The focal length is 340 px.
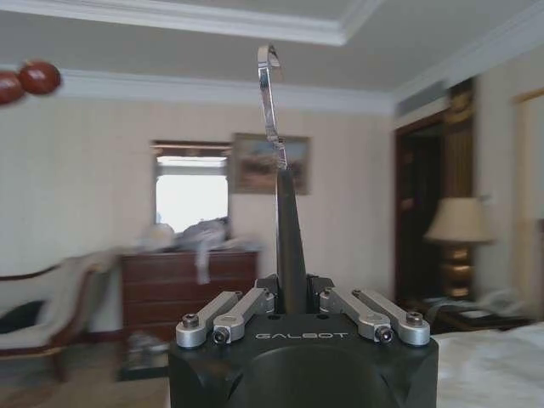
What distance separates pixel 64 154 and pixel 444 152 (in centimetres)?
341.9

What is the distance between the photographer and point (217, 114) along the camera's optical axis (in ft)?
11.003

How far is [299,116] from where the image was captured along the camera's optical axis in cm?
352.7

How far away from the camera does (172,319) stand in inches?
110.39

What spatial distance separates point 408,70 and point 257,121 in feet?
4.931

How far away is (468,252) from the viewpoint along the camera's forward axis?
8.020ft

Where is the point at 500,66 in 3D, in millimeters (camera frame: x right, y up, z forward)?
(1605, 1008, 2355)

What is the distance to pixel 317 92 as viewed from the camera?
140.20 inches

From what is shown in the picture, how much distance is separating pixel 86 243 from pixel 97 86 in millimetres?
1480

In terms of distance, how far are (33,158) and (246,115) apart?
6.584 feet

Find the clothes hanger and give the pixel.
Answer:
[286, 229]

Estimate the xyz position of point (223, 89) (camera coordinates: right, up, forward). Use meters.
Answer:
(-0.502, 1.199, 3.363)

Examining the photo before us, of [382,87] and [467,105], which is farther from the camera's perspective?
[382,87]

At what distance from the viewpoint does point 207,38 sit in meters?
2.459

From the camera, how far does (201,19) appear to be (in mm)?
2334

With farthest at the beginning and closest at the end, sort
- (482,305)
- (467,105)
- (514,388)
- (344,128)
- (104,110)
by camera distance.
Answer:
(344,128)
(104,110)
(467,105)
(482,305)
(514,388)

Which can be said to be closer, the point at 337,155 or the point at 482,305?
the point at 482,305

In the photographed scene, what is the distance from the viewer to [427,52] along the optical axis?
8.864 ft
